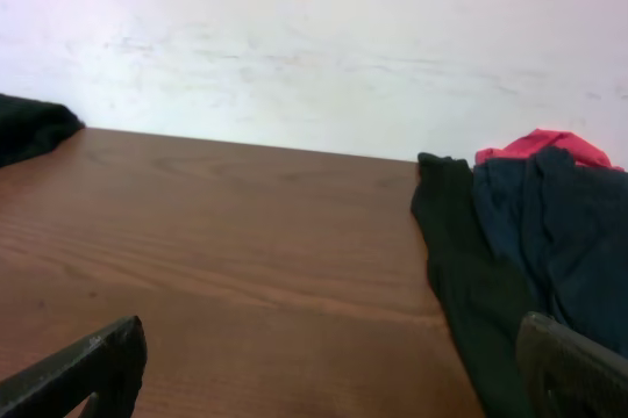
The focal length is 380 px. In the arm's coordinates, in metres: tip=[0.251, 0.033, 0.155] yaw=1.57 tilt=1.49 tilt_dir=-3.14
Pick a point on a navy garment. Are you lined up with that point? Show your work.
Navy garment: at (587, 256)
Going straight down, the gripper lands: below the image
Error right in the image: about 0.219 m
Error up in the image: about 0.190 m
Image right, in the arm's axes = (cos(yaw), sin(yaw)) = (cos(1.57), sin(1.57)) = (0.001, 1.000)
Image up, in the arm's axes = (-sin(yaw), cos(yaw)) = (-1.000, 0.001)
Move = error right * image right + error up * image up = 0.219 * (0.001, 1.000) + 0.190 * (-1.000, 0.001) = (-0.190, 0.219) m
Goal = tip + move = (0.251, 0.033) + (-0.190, 0.219) = (0.061, 0.252) m
Distance to move = sqrt((-0.190)^2 + 0.219^2) = 0.290 m
Lined up (within 0.02 m)? 0.290 >= 0.02, so no
